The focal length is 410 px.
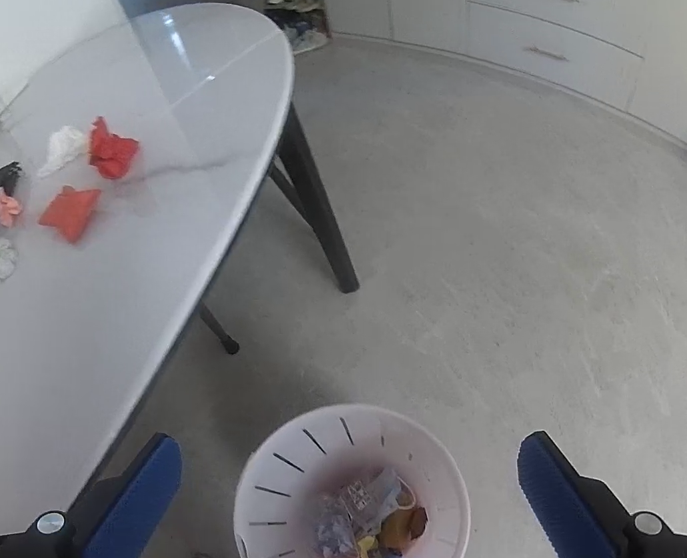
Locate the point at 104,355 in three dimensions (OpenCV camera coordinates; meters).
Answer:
(-0.169, 0.049, 0.251)

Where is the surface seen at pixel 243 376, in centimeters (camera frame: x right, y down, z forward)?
(-25.8, 24.7, 101.8)

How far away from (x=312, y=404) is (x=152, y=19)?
97.7 cm

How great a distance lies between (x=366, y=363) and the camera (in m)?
0.99

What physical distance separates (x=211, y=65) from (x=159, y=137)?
0.501 feet

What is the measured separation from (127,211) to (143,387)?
17.1cm

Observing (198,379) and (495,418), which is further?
(198,379)

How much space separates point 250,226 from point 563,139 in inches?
46.98

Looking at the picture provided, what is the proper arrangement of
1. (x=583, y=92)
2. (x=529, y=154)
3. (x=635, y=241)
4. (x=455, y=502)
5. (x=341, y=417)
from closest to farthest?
1. (x=455, y=502)
2. (x=341, y=417)
3. (x=635, y=241)
4. (x=529, y=154)
5. (x=583, y=92)

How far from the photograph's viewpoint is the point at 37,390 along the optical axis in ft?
0.80

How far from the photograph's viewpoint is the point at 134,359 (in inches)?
9.66

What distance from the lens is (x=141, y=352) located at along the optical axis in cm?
24.8

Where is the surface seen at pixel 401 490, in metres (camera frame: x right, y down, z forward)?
(0.085, 0.307, 0.541)

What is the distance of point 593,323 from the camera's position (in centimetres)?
95.8

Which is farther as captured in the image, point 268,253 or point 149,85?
point 268,253

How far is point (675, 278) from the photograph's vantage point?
3.224 feet

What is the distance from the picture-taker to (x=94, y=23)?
83.9 cm

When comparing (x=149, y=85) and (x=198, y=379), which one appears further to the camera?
(x=198, y=379)

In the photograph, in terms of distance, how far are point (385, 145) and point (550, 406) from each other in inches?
40.41

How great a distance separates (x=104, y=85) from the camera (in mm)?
527

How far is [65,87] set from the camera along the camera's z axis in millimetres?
591

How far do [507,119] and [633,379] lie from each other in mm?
1067

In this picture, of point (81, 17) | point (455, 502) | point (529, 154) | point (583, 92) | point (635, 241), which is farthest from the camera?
point (583, 92)
